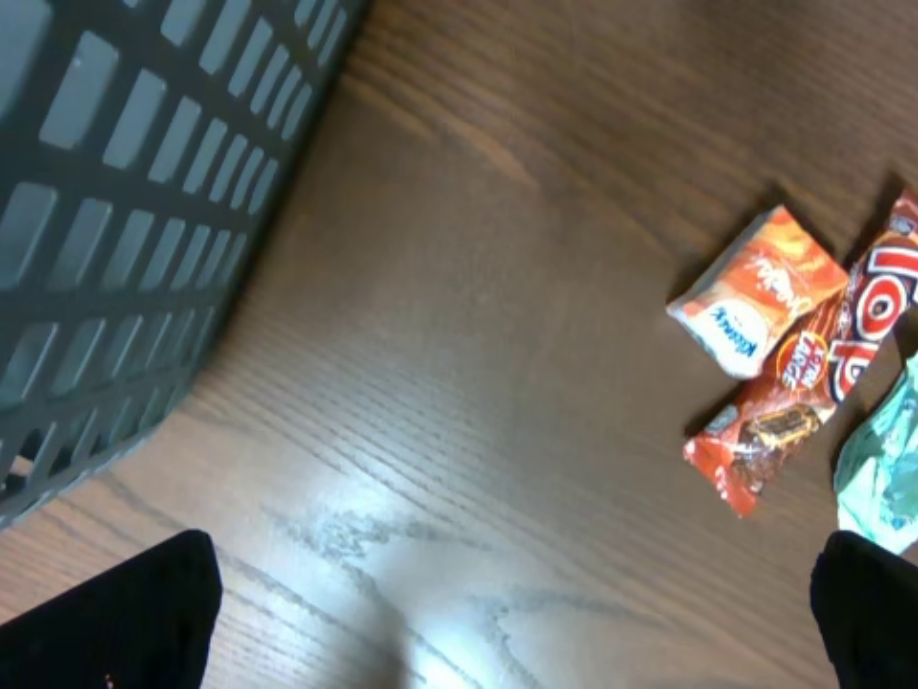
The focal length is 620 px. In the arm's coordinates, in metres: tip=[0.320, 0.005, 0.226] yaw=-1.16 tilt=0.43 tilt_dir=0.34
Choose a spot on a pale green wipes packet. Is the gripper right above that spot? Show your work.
Pale green wipes packet: at (915, 450)
Going straight down, the gripper lands at: (495, 396)
Error right in the picture ≈ 0.209 m
Error up in the picture ≈ -0.022 m
Picture right, in the arm's axes = (cos(yaw), sin(yaw)) = (cos(-1.16), sin(-1.16)) = (0.399, -0.917)
Picture up, in the arm's axes = (-sin(yaw), cos(yaw)) = (0.917, 0.399)
Move = error right × picture right + error up × picture up = 0.209 × (0.399, -0.917) + (-0.022) × (0.917, 0.399) = (0.063, -0.200) m
New position = tip + move = (0.320, 0.005) + (0.063, -0.200) = (0.383, -0.195) m
Length of the move = √(0.063² + (-0.200)²) = 0.210 m
Lined up (within 0.02 m)? 0.210 ≥ 0.02, so no
